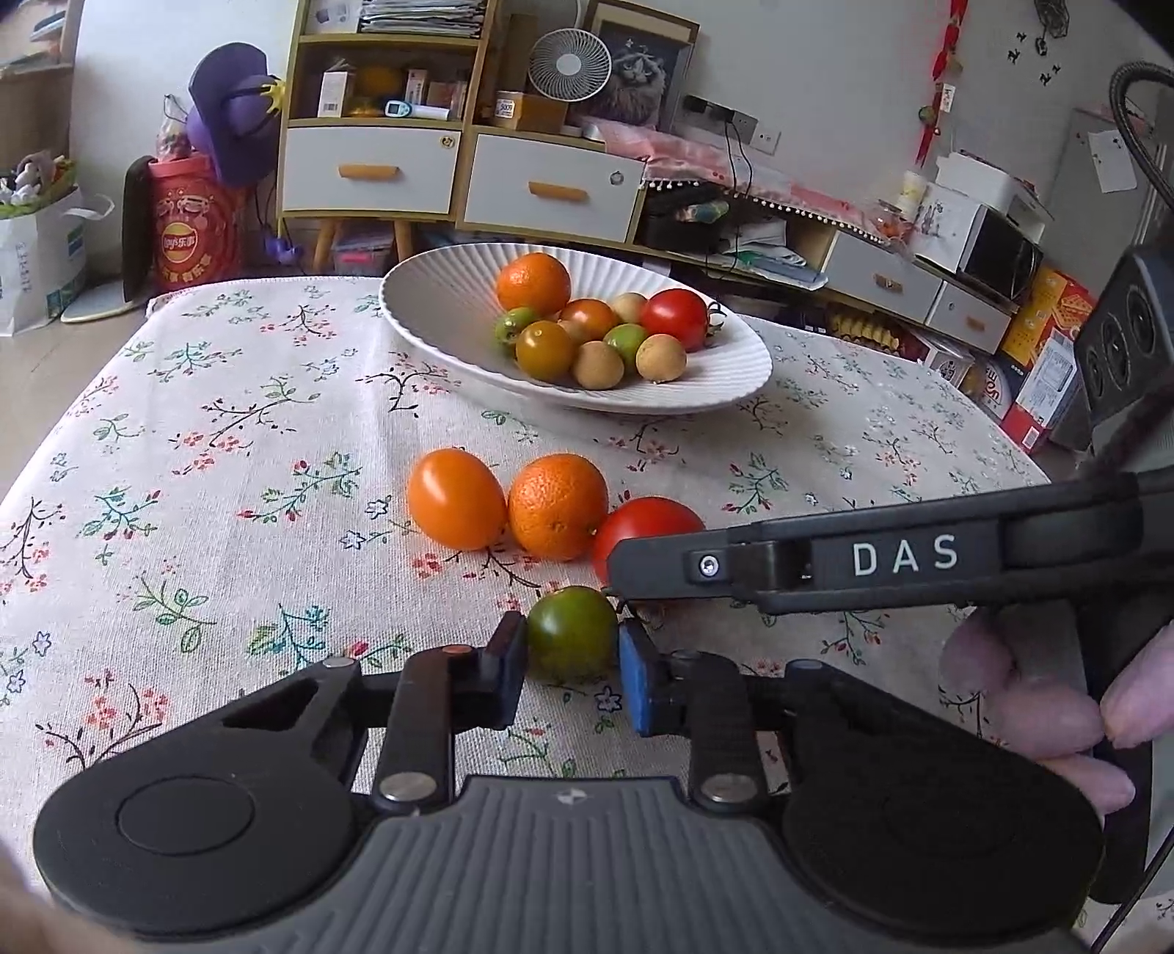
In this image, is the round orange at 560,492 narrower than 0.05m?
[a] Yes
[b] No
[a] Yes
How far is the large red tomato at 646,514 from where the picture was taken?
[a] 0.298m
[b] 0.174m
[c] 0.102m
[b] 0.174m
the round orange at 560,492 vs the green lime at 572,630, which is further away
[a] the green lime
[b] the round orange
[b] the round orange
